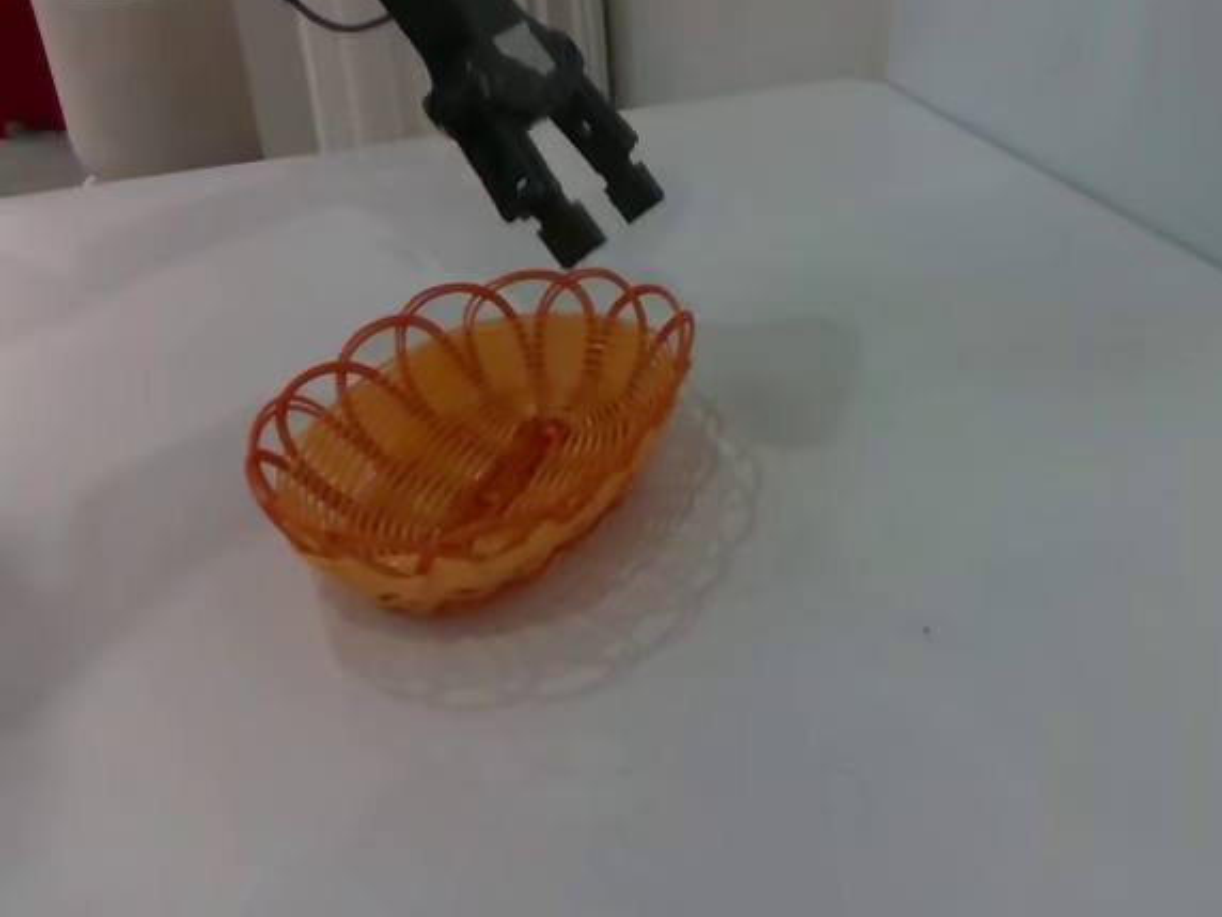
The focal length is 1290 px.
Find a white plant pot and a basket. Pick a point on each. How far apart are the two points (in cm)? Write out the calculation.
White plant pot: pixel (127, 63), depth ≈ 193.8 cm
Basket: pixel (404, 511), depth ≈ 44.4 cm
Difference in the image plane ≈ 92.3 cm
Depth difference = 193.8 - 44.4 = 149.4 cm
Straight-line distance = √(difference in the image plane² + depth difference²) = √(92.3² + 149.4²) = 175.6 cm
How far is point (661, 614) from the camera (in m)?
0.40
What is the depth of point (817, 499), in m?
0.45
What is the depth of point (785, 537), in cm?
42.9
